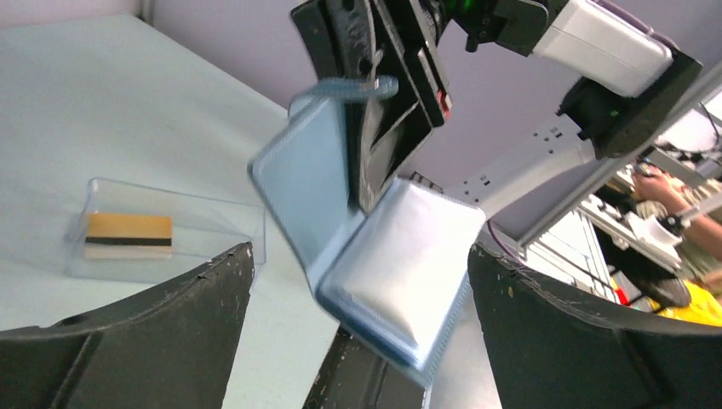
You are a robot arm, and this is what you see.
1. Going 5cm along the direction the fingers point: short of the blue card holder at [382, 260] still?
no
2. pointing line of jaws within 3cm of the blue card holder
no
